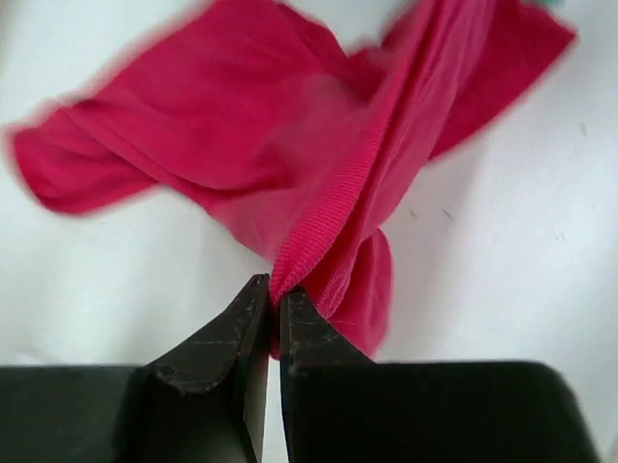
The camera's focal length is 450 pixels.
Q: Which has the lower depth value, the point at <587, 103> or the point at <104, 344>?
A: Weighing the point at <587, 103> against the point at <104, 344> for camera distance, the nearer is the point at <587, 103>.
Q: how far away is the point at <598, 301> from the point at <227, 112>
[inches]
A: Straight-line distance, the point at <227, 112> to the point at <598, 301>: 13.7 inches.
Q: Work out how far the point at <534, 204> is from the camera's viewpoint. [inches]
A: The picture puts the point at <534, 204> at a depth of 14.4 inches.
Q: I need to know: is the point at <598, 301> nearer the camera than the point at <227, 112> is? Return a boolean.
A: true
Q: For this image, determine the depth of the point at <136, 142>. [inches]
A: The range from the camera to the point at <136, 142> is 16.9 inches.
Q: how far away is the point at <468, 145> from the camera in this shot
[inches]
A: The distance from the camera to the point at <468, 145> is 15.0 inches.
